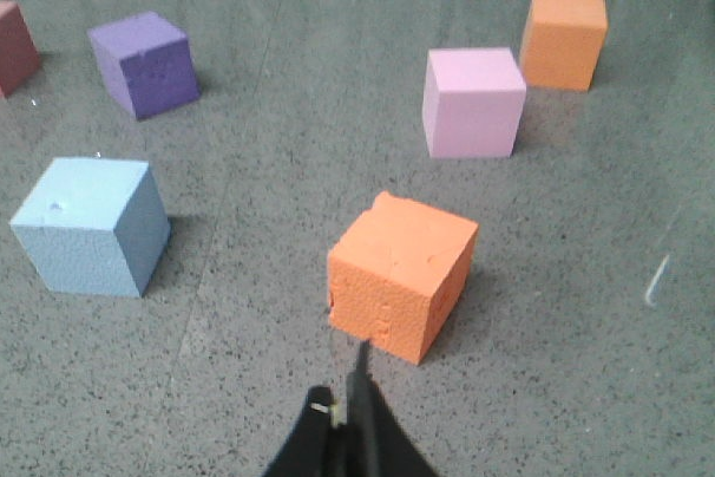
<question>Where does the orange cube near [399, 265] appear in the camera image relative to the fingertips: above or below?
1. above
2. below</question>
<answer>1</answer>
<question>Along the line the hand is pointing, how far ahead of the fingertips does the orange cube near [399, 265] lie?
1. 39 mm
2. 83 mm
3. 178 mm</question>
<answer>3</answer>
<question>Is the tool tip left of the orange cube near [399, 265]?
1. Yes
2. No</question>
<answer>1</answer>
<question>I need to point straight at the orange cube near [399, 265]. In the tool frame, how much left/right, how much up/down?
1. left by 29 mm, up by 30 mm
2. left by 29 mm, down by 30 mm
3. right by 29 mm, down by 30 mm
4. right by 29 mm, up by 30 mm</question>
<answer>3</answer>
